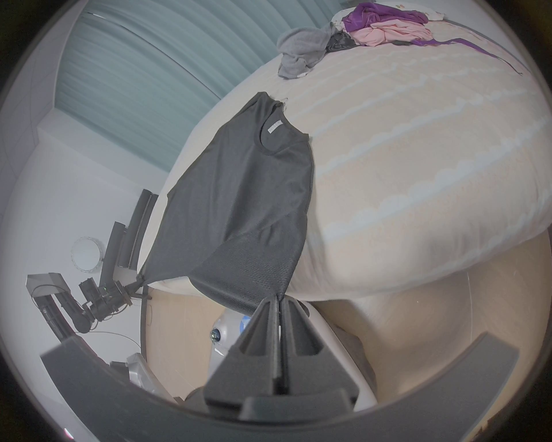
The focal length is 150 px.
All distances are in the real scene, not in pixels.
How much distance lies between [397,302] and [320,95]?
593 millimetres

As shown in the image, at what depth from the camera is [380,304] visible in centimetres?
38.1

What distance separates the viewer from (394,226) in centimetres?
10.4

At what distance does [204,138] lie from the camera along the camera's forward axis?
0.626 meters

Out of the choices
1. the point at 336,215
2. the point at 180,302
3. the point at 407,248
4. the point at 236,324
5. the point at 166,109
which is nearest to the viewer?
the point at 407,248

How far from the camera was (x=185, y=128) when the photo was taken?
154.8cm

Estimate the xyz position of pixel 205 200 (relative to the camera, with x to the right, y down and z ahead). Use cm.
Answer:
(-14.4, -4.2, 28.7)

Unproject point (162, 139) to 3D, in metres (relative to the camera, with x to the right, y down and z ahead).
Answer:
(-1.601, -1.141, 1.627)

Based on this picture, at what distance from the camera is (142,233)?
165.5cm

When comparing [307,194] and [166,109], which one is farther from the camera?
[166,109]

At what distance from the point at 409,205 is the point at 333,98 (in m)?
0.223

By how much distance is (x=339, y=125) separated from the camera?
175mm

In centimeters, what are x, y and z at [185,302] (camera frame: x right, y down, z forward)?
(-75.8, 68.1, 103.3)

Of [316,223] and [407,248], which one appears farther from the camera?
[316,223]

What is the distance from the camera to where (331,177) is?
0.156 meters

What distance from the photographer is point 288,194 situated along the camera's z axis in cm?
16.4

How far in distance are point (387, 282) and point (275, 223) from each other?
4.68 inches

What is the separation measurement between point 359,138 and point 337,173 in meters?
0.055

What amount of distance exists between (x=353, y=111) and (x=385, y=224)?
6.71 inches

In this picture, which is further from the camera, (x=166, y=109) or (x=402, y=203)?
(x=166, y=109)

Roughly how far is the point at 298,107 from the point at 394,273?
0.312 m

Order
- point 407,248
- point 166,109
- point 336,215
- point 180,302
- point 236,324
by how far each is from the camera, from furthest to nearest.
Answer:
point 166,109, point 180,302, point 236,324, point 336,215, point 407,248

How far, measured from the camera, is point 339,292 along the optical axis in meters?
0.131
